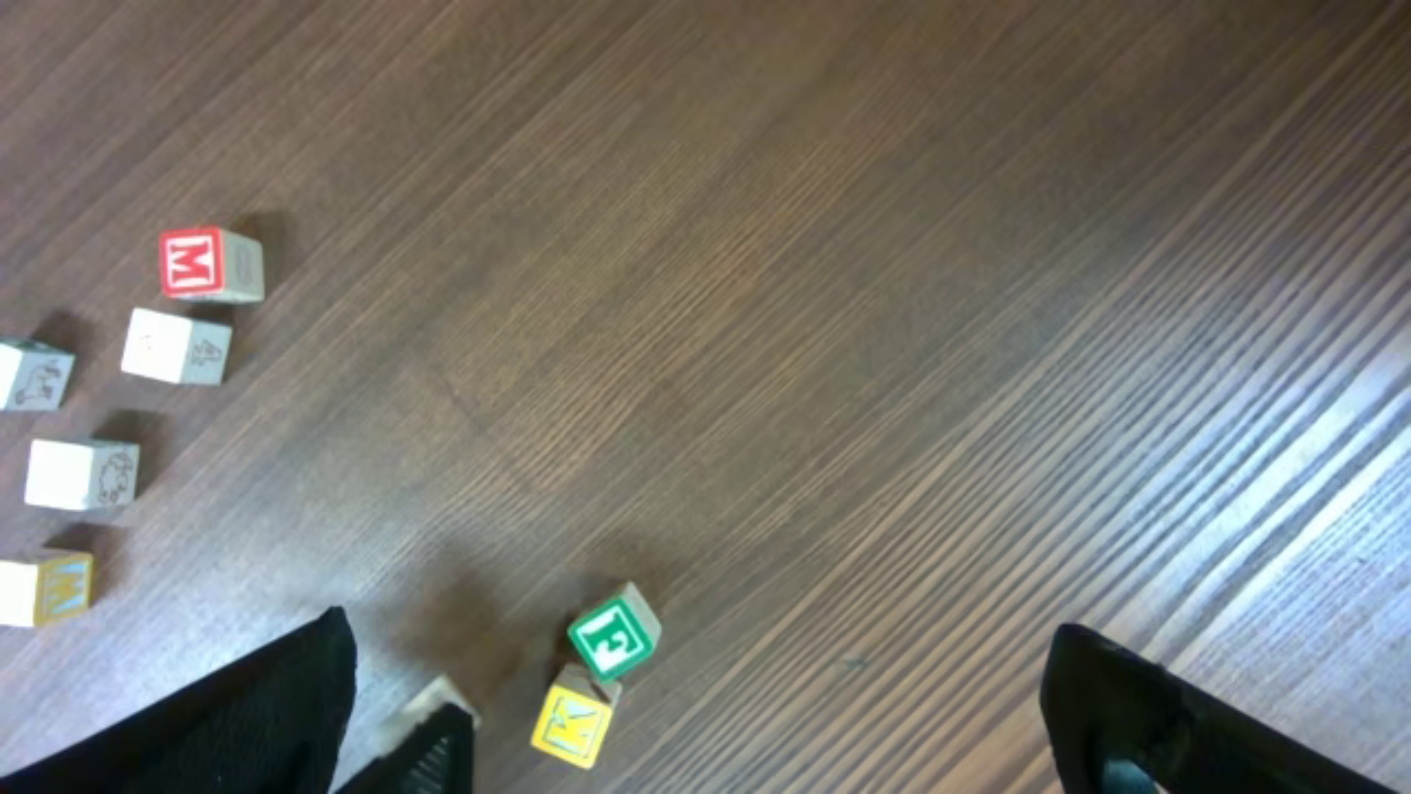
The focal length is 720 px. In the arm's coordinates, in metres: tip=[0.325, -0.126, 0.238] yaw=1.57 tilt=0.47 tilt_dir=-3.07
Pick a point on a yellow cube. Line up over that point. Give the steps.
Yellow cube: at (580, 702)
Where the gripper would land: (718, 489)
Error right in the picture ≈ -0.060 m
Error up in the picture ≈ -0.092 m
Picture right, in the arm's axes = (cos(yaw), sin(yaw)) = (cos(1.57), sin(1.57)) = (0.001, 1.000)
Picture up, in the arm's axes = (-sin(yaw), cos(yaw)) = (-1.000, 0.001)
Move = error right × picture right + error up × picture up = -0.060 × (0.001, 1.000) + (-0.092) × (-1.000, 0.001) = (0.092, -0.060) m
New position = tip + move = (0.325, -0.126) + (0.092, -0.060) = (0.417, -0.186) m
Distance to move = √(0.092² + (-0.060)²) = 0.110 m
Lined up before the move (within 0.02 m)? 0.110 ≥ 0.02, so no
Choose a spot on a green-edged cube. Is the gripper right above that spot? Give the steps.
Green-edged cube: at (614, 631)
Where the gripper would land: (718, 489)
Error right in the picture ≈ -0.046 m
Error up in the picture ≈ -0.060 m
Picture right, in the arm's axes = (cos(yaw), sin(yaw)) = (cos(1.57), sin(1.57)) = (0.001, 1.000)
Picture up, in the arm's axes = (-sin(yaw), cos(yaw)) = (-1.000, 0.001)
Move = error right × picture right + error up × picture up = -0.046 × (0.001, 1.000) + (-0.060) × (-1.000, 0.001) = (0.060, -0.046) m
New position = tip + move = (0.325, -0.126) + (0.060, -0.046) = (0.385, -0.172) m
Distance to move = √(0.060² + (-0.046)²) = 0.076 m
Lined up (within 0.02 m)? 0.076 ≥ 0.02, so no
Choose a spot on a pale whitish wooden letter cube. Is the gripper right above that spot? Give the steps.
Pale whitish wooden letter cube: at (179, 349)
Where the gripper would land: (718, 489)
Error right in the picture ≈ -0.254 m
Error up in the picture ≈ 0.064 m
Picture right, in the arm's axes = (cos(yaw), sin(yaw)) = (cos(1.57), sin(1.57)) = (0.001, 1.000)
Picture up, in the arm's axes = (-sin(yaw), cos(yaw)) = (-1.000, 0.001)
Move = error right × picture right + error up × picture up = -0.254 × (0.001, 1.000) + 0.064 × (-1.000, 0.001) = (-0.064, -0.254) m
New position = tip + move = (0.325, -0.126) + (-0.064, -0.254) = (0.261, -0.380) m
Distance to move = √((-0.064)² + (-0.254)²) = 0.262 m
Lined up (within 0.02 m)? 0.262 ≥ 0.02, so no
